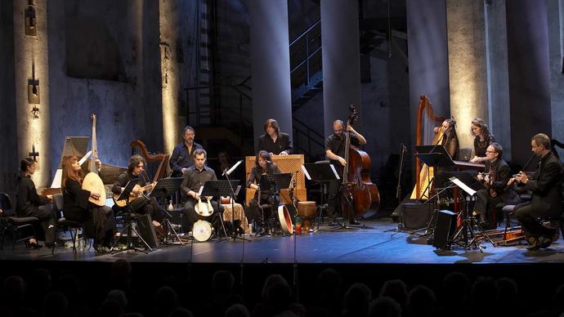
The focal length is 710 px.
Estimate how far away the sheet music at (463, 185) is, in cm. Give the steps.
Edge pixels: (450, 177), (474, 194)
Physical span ≈ 34.1 cm
Apparent span = sqrt((474 - 450)^2 + (194 - 177)^2) = 29 px
Distance from the camera = focal length * physical span / apparent span = 710 * 34.1 / 29 = 834.9 cm
